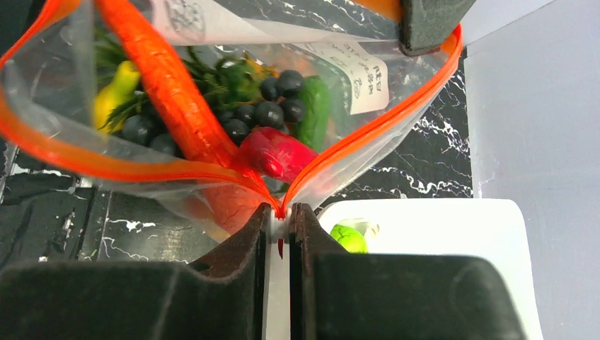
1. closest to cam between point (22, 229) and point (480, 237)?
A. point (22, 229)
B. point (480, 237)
A
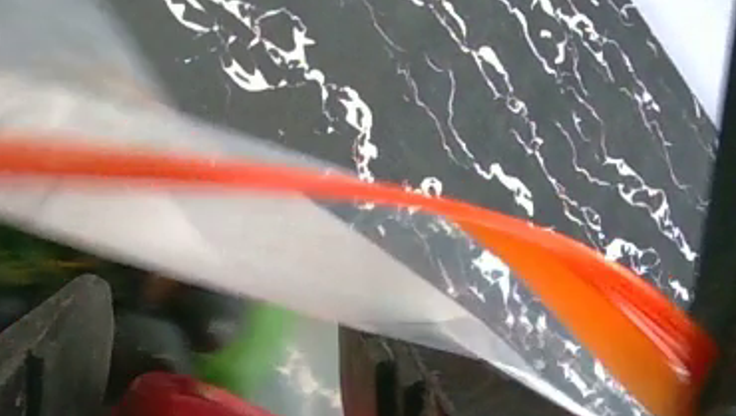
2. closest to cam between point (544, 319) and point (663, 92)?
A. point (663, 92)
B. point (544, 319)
B
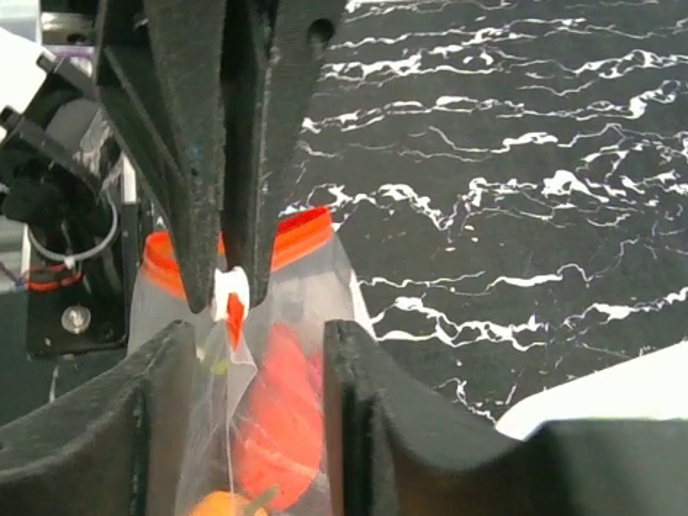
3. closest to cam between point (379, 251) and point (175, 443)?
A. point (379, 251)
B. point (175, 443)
B
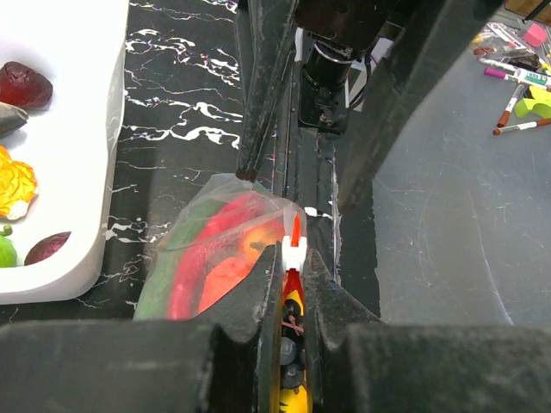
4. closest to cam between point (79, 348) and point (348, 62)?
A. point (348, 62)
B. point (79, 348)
B
